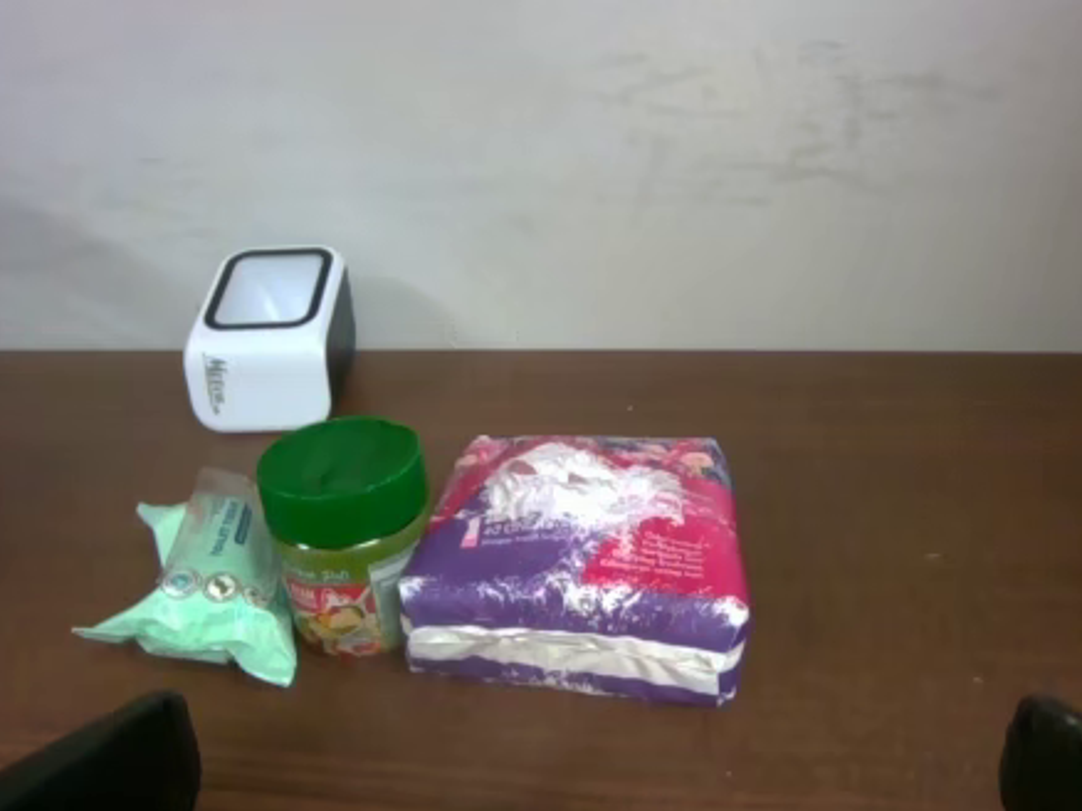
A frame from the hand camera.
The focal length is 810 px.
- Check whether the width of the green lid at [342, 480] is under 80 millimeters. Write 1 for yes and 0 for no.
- 1
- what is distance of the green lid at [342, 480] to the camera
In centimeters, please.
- Along the camera's viewing axis, the green lid at [342, 480] is 30.9 centimeters out.
